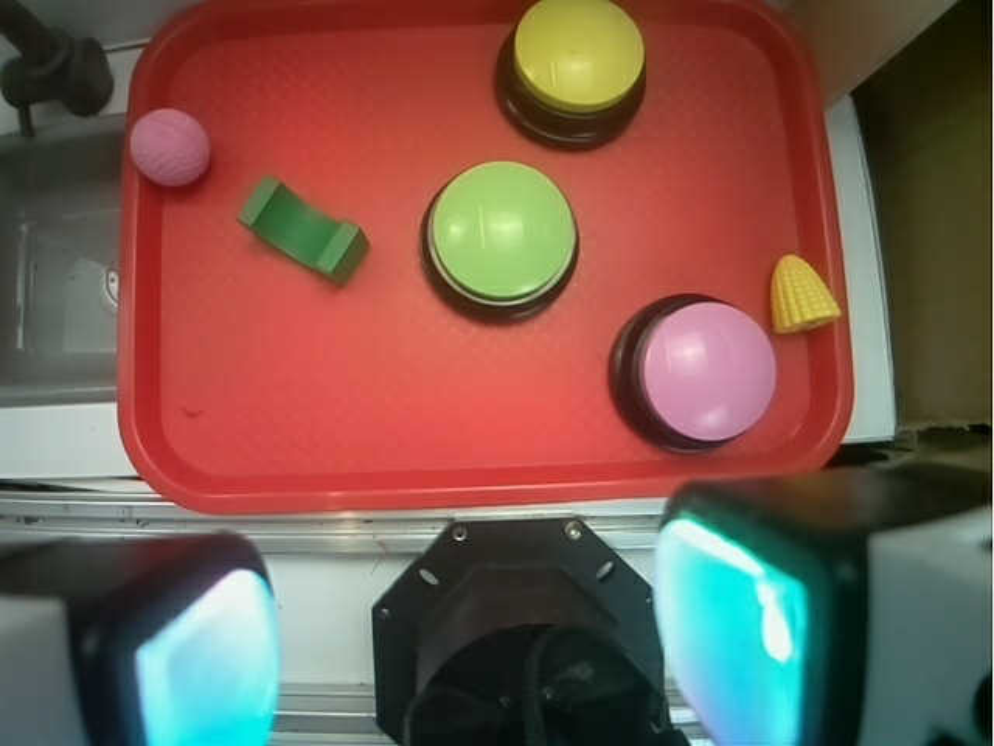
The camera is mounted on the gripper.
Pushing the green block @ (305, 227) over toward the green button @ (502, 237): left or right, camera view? right
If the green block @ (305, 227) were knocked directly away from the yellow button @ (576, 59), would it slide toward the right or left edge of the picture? left
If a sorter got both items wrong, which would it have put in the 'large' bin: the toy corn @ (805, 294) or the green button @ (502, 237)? the toy corn
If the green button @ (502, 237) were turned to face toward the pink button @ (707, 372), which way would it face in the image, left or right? right
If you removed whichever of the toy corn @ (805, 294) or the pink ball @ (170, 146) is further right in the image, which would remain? the pink ball
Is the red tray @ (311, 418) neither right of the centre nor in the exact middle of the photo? yes
